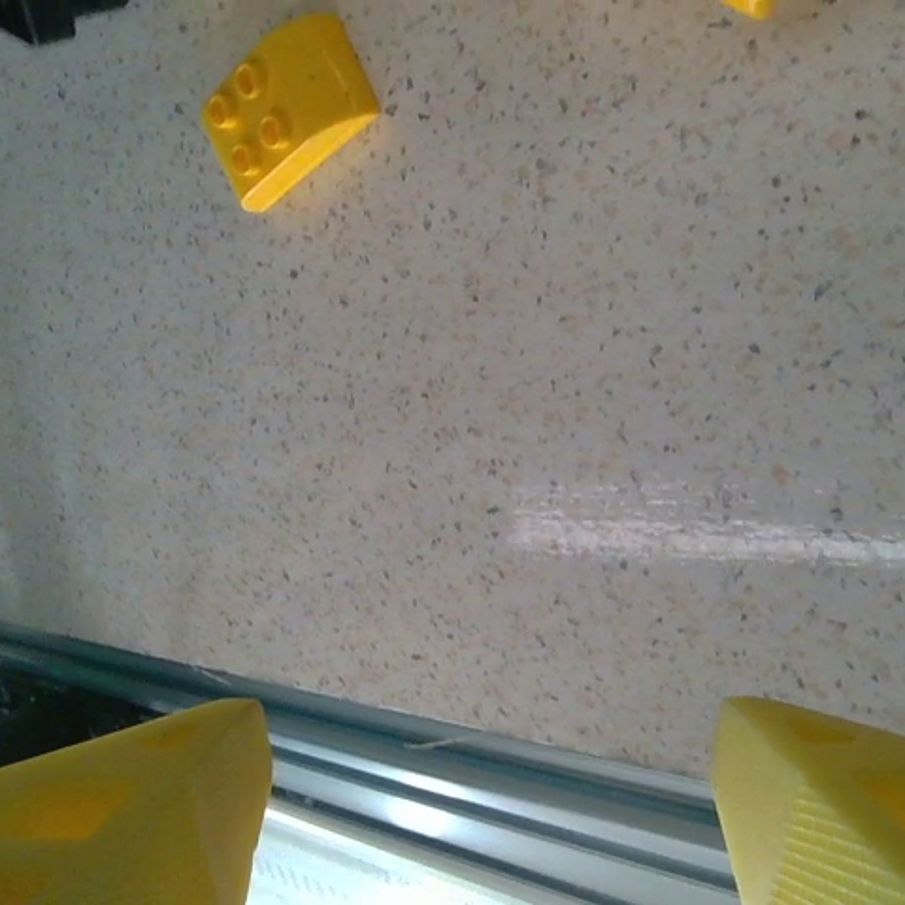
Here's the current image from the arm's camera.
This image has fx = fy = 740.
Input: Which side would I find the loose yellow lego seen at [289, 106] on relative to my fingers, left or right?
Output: Left for the loose yellow lego seen at [289, 106].
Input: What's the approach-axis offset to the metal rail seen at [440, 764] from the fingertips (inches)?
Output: 6.5 inches in the pointing direction.
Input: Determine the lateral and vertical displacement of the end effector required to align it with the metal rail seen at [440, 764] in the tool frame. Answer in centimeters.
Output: Move the gripper 1.9 centimeters left and 19.2 centimeters down.
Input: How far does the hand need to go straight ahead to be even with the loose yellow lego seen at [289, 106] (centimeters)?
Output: Something like 17.2 centimeters.
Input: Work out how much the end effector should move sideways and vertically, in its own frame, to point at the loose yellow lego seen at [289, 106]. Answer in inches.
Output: Shift 2.3 inches left and 2.8 inches up.
